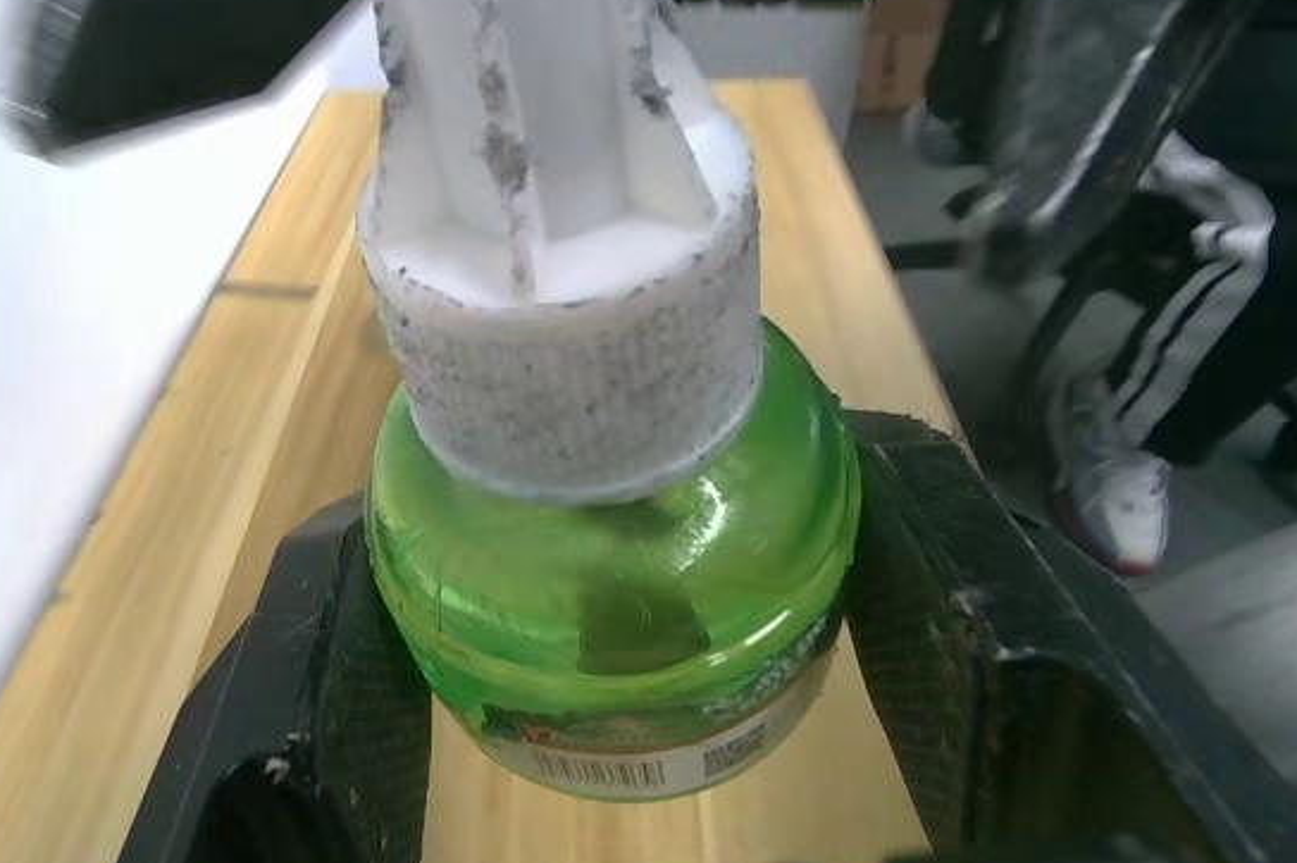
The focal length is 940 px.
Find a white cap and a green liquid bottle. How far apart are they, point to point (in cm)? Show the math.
White cap: at (556, 218), depth ≈ 5.7 cm
Green liquid bottle: at (625, 649), depth ≈ 6.9 cm
Offset across the image ≈ 3.0 cm
Depth offset = 6.9 − 5.7 = 1.2 cm
Total distance = √(offset across the image² + depth offset²) = √(3.0² + 1.2²) = 3.2 cm
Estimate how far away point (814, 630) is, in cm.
7.4
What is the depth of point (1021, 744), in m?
0.063
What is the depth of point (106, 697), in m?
0.225
